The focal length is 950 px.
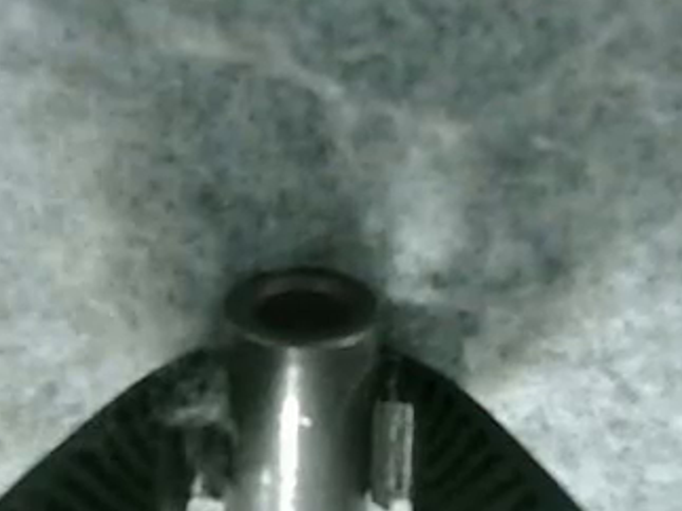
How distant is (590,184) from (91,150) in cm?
6.8

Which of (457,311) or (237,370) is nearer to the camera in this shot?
(237,370)

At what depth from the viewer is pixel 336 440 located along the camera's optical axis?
112 mm

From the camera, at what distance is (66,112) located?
126mm

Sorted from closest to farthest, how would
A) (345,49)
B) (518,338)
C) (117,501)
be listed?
(117,501) → (345,49) → (518,338)

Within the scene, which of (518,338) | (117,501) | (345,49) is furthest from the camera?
(518,338)

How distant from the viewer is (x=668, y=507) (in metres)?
0.16

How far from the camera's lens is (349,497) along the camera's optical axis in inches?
4.64

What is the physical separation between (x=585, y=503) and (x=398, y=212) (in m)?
0.06

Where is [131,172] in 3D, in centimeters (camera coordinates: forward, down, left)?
(13.1, -1.2, 2.9)

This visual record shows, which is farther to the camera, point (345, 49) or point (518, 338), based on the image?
point (518, 338)

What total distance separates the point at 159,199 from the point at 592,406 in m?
0.07

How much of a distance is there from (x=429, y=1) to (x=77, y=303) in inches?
2.66

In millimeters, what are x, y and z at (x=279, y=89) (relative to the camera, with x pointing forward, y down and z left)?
(124, -22, 8)

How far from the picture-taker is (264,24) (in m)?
0.12

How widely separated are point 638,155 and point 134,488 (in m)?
0.08

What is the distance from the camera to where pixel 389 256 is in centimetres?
13.6

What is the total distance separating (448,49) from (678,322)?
0.178 ft

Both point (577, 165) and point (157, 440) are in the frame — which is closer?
point (157, 440)

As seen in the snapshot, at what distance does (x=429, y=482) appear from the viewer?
10.5cm

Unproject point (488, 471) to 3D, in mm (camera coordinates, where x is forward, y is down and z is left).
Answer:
(103, 23, -16)

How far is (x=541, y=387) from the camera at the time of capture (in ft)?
0.48

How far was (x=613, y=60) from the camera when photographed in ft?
0.40
